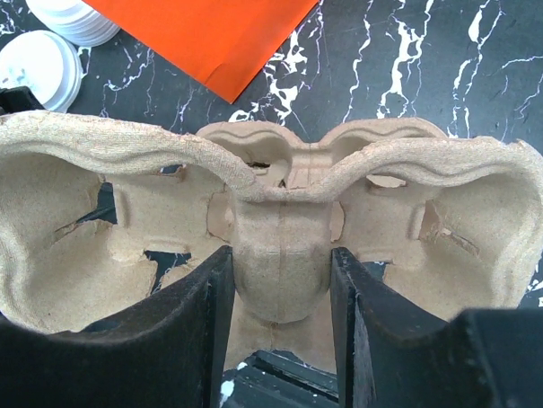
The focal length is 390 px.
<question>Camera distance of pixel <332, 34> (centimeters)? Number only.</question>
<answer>35.5</answer>
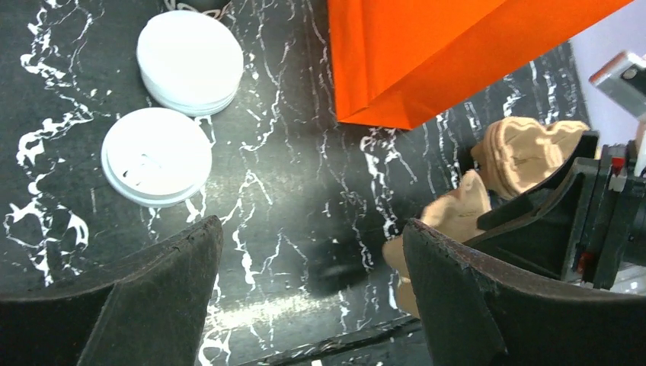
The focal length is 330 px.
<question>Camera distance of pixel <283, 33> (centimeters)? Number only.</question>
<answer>37.8</answer>
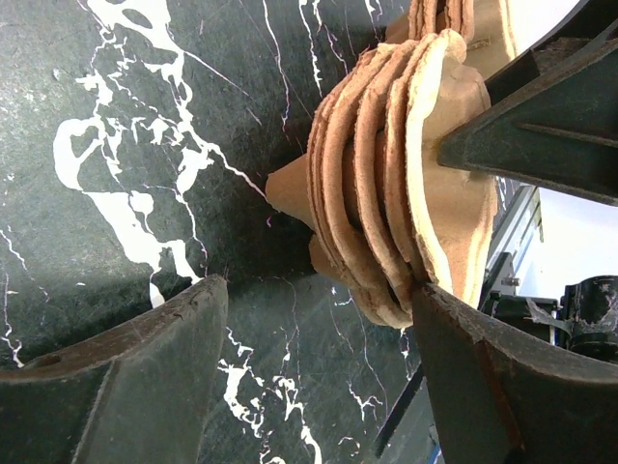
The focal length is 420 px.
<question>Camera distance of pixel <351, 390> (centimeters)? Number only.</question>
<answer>22.9</answer>
